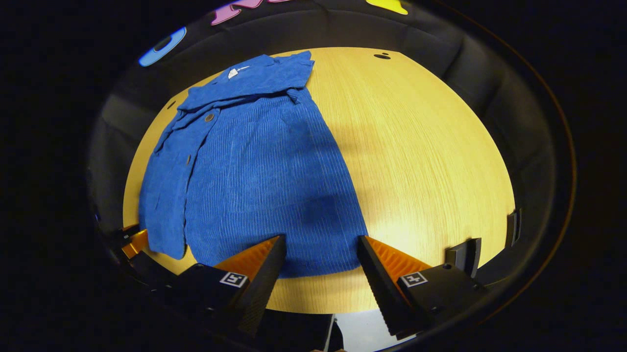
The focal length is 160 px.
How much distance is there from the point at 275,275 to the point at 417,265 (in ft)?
0.362

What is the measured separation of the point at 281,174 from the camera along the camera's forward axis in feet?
0.520

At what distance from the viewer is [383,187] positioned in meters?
0.152

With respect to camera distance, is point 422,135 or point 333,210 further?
point 422,135

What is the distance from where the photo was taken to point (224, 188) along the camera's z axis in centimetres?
15.5

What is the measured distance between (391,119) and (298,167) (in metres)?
0.153

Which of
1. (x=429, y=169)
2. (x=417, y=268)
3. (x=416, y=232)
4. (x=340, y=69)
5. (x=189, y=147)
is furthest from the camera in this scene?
(x=340, y=69)

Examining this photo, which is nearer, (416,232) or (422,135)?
(416,232)

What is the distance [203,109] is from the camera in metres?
0.219

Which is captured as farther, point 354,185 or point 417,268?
point 354,185

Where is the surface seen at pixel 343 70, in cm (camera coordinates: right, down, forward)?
(6.2, -27.6, 26.1)

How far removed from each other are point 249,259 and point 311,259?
0.192 feet

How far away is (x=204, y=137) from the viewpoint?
19.0cm

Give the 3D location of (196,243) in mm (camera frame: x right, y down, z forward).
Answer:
(-140, 85, 129)

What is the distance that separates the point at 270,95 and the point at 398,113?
204 millimetres

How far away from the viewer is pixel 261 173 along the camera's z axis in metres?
0.160

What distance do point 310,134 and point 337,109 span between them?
74 mm

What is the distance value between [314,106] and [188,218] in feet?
0.780

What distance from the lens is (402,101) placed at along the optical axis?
7.90 inches

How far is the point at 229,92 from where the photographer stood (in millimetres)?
243

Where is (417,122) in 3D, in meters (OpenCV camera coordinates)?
(0.152, -0.097, 0.180)

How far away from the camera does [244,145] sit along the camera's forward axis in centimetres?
17.5

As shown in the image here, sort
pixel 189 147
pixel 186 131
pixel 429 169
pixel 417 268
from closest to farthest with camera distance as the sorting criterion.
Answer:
pixel 417 268 < pixel 429 169 < pixel 189 147 < pixel 186 131
